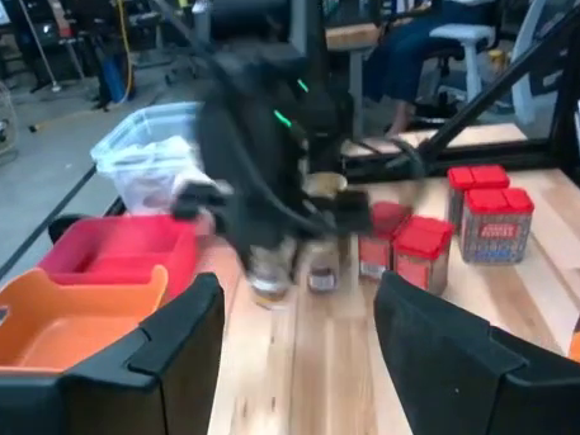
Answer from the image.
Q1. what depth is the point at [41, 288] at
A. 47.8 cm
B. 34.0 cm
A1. A

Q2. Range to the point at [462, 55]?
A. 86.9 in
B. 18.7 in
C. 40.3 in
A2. A

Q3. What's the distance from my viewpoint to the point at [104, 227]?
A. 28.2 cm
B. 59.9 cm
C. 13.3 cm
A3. B

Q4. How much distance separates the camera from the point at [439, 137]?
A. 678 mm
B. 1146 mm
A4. A

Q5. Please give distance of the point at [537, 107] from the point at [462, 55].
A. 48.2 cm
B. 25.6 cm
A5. A

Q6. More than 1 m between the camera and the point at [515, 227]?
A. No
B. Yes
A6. A

